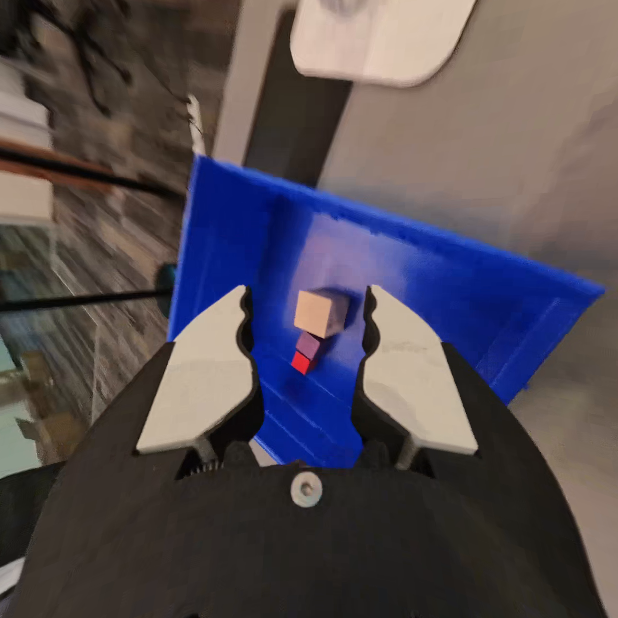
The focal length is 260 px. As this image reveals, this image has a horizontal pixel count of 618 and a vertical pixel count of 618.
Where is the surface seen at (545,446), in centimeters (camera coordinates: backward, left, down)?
(-20.3, -18.4, 10.8)

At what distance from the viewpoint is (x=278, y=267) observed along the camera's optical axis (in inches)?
12.63

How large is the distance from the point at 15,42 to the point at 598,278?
2.641 meters

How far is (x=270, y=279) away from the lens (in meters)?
0.331

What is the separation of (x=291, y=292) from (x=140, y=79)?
223.8cm

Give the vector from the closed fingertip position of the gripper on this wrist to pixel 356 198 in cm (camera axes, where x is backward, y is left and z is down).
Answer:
(-11.5, -4.8, -10.0)

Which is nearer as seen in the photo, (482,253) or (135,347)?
(482,253)

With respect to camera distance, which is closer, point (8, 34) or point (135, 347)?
point (8, 34)

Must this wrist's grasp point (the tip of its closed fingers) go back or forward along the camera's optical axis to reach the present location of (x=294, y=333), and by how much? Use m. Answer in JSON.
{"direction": "forward", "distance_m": 0.180}

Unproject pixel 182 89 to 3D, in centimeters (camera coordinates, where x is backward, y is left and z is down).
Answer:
(-145.3, 70.6, -122.8)

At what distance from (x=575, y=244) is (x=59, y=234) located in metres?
4.132

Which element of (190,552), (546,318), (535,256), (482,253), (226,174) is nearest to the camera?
(190,552)

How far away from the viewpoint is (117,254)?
216.9 cm

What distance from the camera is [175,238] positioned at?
5.483 feet

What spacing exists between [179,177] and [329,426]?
1.786 metres

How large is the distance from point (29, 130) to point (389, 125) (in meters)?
3.843

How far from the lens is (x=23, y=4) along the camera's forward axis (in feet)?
4.548

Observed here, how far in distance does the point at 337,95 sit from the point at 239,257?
19.3cm

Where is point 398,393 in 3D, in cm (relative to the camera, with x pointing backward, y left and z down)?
(-7.2, -2.5, 2.3)

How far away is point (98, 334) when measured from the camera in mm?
2649

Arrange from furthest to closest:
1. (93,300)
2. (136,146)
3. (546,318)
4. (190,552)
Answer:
(136,146)
(93,300)
(546,318)
(190,552)

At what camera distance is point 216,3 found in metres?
1.241

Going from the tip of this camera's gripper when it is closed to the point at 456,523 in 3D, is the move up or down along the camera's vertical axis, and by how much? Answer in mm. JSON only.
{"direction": "down", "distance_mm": 47}

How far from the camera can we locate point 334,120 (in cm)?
26.0

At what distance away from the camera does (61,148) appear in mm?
2536

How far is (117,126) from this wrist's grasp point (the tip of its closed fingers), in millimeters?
2606
